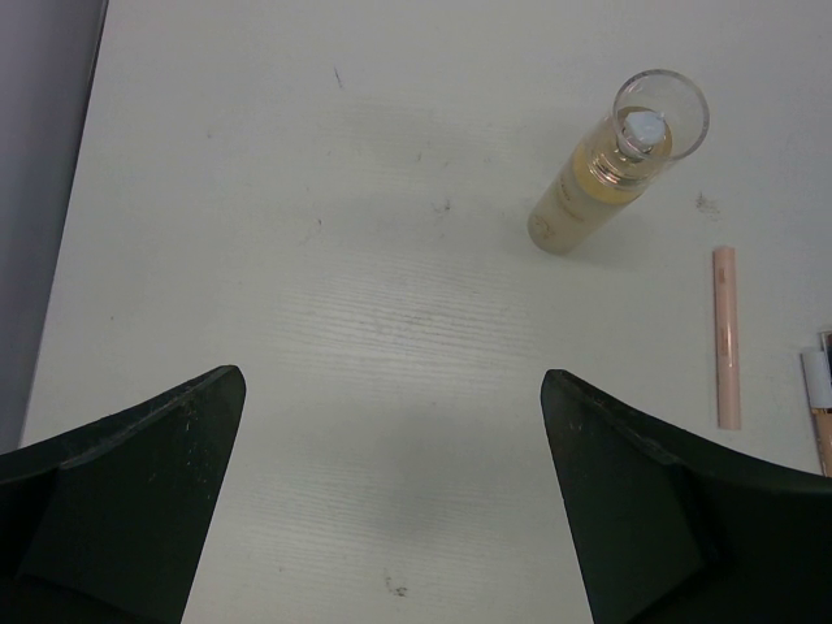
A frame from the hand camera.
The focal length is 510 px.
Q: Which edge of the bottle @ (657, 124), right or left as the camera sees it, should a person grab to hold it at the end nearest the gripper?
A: left
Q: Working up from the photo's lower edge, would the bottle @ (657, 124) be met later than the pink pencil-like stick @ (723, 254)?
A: yes
